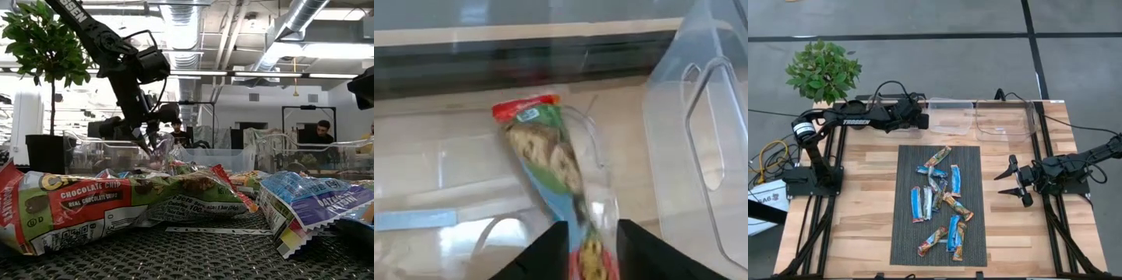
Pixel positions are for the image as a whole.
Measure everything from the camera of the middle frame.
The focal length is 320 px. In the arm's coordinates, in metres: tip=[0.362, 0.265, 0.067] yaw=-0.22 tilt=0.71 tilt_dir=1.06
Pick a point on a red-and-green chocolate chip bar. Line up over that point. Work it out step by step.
Red-and-green chocolate chip bar: pixel (564, 187)
Spot straight below the gripper: (555, 255)
Offset right in the picture ~ -0.001 m
Offset up in the picture ~ 0.029 m
Picture right, in the arm's axes = (cos(yaw), sin(yaw)) = (cos(-0.22), sin(-0.22)) = (0.976, -0.218)
Picture up, in the arm's axes = (-sin(yaw), cos(yaw)) = (0.218, 0.976)
Move = offset right * picture right + offset up * picture up = -0.001 * (0.976, -0.218) + 0.029 * (0.218, 0.976) = (0.005, 0.029) m
Target = tip + move = (0.362, 0.265) + (0.005, 0.029) = (0.367, 0.294) m
Distance to move = sqrt(0.005**2 + 0.029**2) = 0.029 m
Lined up before moving (within 0.02 m)? 0.029 >= 0.02, so no
